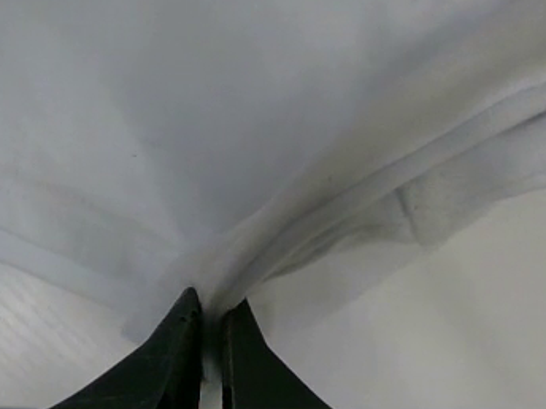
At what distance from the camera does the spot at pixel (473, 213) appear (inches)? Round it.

The camera is 10 inches from the spot at pixel (473, 213).

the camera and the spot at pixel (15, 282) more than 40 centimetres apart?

no

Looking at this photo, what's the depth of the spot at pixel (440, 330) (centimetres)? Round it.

That's 29 centimetres.

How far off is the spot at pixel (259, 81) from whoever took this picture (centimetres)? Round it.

The camera is 23 centimetres from the spot at pixel (259, 81).

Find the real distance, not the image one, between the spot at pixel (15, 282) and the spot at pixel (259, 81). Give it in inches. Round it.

It comes to 5 inches.

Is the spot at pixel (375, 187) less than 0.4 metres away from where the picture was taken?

yes

